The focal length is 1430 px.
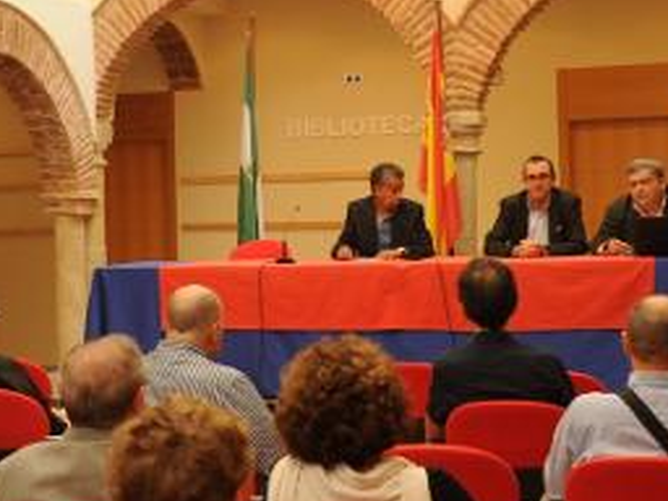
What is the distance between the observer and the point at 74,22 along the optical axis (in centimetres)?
1072

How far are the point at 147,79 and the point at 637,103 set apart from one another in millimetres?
4496

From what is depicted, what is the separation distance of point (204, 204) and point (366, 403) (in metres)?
10.3

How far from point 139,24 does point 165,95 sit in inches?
95.3

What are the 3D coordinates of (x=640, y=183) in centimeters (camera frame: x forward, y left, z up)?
(743, -158, 35)

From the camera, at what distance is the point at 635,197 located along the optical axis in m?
7.54

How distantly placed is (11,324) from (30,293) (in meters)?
0.34

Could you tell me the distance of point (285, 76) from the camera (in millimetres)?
12773

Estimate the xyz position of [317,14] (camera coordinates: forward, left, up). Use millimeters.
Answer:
(12666, 153, 2109)

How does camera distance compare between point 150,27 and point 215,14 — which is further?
point 215,14

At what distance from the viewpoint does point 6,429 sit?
5.19 m

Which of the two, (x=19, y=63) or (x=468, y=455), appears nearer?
(x=468, y=455)

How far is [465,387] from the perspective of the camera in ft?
15.6

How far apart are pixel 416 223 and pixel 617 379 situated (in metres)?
1.81

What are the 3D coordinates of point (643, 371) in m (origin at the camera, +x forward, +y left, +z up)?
(3.77, -0.80, -0.31)

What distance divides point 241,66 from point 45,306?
283cm

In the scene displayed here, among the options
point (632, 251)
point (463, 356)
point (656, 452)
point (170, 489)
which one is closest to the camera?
point (170, 489)

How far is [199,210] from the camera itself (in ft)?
43.1

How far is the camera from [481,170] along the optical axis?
1211cm

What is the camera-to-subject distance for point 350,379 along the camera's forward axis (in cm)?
288

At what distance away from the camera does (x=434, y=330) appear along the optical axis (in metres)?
7.31

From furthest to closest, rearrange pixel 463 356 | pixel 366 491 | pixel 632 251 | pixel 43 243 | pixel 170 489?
pixel 43 243 > pixel 632 251 > pixel 463 356 > pixel 366 491 > pixel 170 489

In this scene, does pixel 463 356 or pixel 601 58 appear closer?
pixel 463 356
